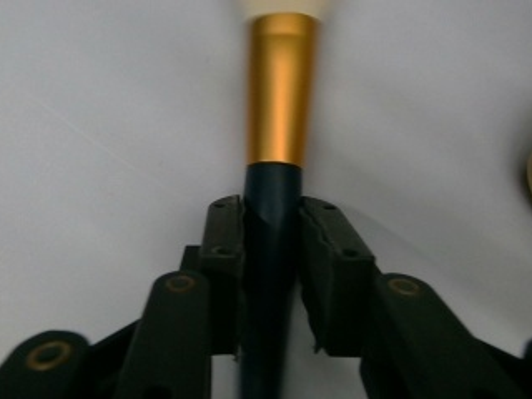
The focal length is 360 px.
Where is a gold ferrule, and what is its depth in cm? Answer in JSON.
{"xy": [281, 55], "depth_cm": 8.8}
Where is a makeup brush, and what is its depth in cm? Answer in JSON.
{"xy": [285, 20], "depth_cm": 8.9}
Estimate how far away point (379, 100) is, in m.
0.12
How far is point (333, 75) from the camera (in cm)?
12.1
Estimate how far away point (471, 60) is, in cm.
12.0
